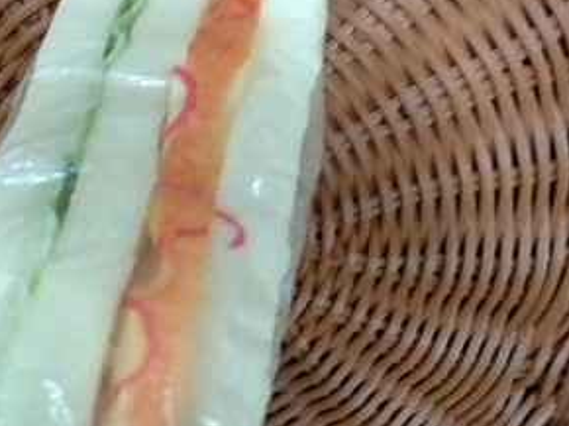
What's the range from the camera to pixel (413,91)? Report lengths in cm.
approx. 19.2 centimeters
Tell me how much more distant the basket at (540,159) is than the sandwich at (120,319). Report lengths in cm.
approx. 9.0 centimeters
Of pixel (434,287) and pixel (163,240), which sits deeper in the scene?
pixel (434,287)
From the camera, how far is pixel (534,201)? Report lengths in cm.
approx. 20.3 centimeters
Along the viewing direction, how far away is pixel (252,85)? Report lengths in cm.
approx. 13.3 centimeters
I need the actual distance from pixel (475,42) to the basket at (540,159), not the on-screen one. Report lengths in cm.
approx. 3.3 centimeters
So how far away from us is pixel (475,42) in this picture? Report lengths in cm.
approx. 18.9 centimeters
If I'm looking through this camera, how far away is pixel (328,75)? Report lengths in cm.
approx. 19.1 centimeters
